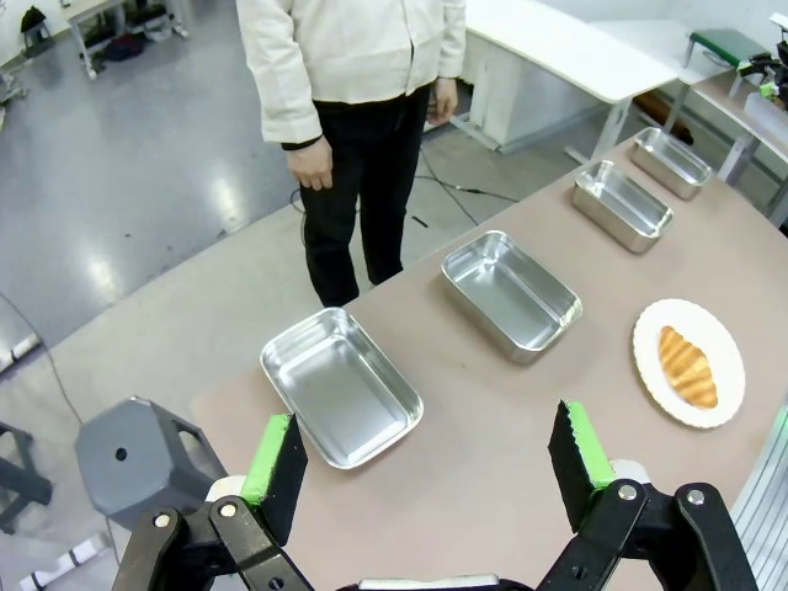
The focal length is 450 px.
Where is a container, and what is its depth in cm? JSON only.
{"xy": [501, 288], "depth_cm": 65.3}
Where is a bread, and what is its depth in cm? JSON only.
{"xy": [685, 363], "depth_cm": 54.0}
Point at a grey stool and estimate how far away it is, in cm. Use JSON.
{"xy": [138, 468], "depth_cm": 87.7}
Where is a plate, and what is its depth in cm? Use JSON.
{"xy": [693, 320], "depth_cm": 62.1}
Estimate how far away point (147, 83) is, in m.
2.807
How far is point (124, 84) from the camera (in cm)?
283.3
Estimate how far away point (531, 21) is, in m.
1.362
